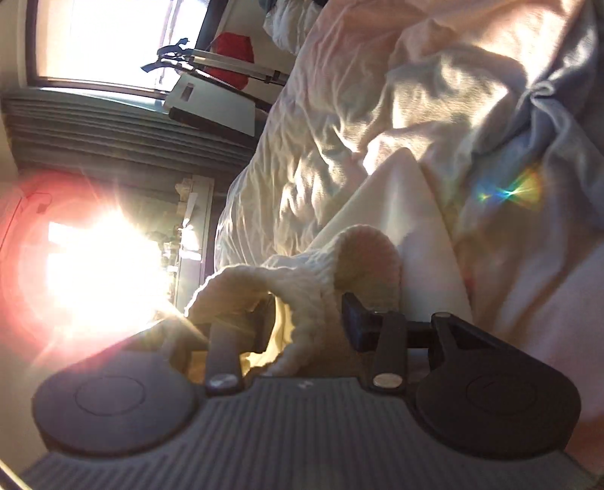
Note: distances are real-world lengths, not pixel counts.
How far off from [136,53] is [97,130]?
57.9 centimetres

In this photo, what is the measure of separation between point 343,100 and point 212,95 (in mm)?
861

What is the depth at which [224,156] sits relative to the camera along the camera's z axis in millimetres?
1788

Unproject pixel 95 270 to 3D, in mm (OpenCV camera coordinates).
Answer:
(-1443, 247, 1495)

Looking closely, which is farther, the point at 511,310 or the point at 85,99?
the point at 85,99

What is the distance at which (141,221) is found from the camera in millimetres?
1855

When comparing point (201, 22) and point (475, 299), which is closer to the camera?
point (475, 299)

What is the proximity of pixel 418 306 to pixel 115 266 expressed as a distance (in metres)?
1.996

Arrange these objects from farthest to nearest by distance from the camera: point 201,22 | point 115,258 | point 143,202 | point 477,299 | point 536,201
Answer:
point 143,202
point 115,258
point 201,22
point 477,299
point 536,201

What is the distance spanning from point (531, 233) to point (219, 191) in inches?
78.55

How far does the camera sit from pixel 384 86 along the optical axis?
240mm

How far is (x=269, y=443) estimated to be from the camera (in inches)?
1.53

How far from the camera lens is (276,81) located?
1.141 m

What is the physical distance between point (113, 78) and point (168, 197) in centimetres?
104.2

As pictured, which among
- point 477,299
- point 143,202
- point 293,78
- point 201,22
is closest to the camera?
point 477,299

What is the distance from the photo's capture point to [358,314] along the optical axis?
0.097 metres

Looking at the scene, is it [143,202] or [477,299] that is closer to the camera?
[477,299]

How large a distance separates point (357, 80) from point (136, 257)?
1.911m

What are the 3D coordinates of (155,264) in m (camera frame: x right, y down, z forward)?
(-1.053, 0.212, 1.731)

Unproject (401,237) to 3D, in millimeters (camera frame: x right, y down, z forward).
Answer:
(57, 2, 165)

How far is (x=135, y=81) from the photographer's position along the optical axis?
4.487 ft

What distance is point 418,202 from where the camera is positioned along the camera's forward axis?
0.554 ft

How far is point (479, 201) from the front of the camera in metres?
0.141
